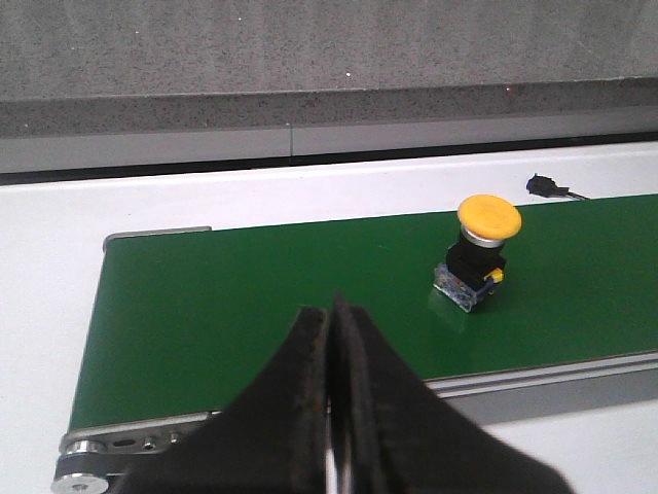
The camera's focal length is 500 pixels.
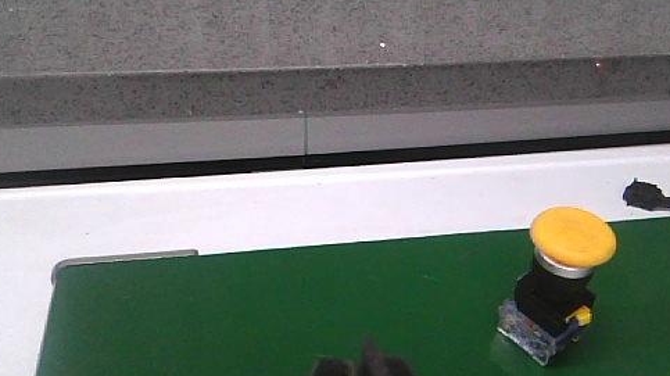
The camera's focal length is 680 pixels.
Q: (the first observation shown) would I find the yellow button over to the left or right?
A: Right.
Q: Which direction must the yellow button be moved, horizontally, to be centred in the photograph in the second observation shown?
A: Left.
